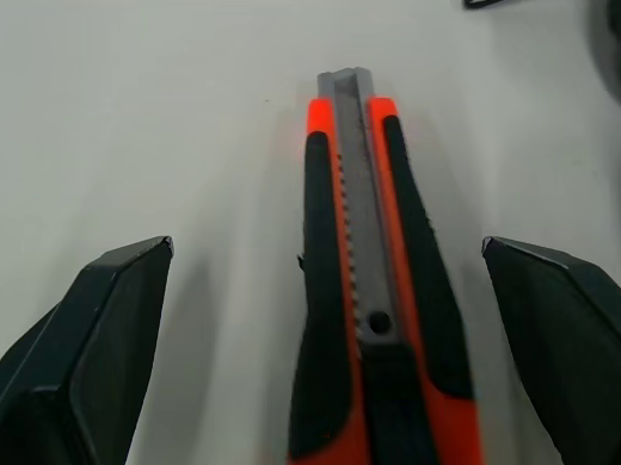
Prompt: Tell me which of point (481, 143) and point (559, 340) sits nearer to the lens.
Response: point (559, 340)

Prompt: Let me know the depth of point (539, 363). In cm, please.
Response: 8.4

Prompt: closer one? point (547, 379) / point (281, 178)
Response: point (547, 379)

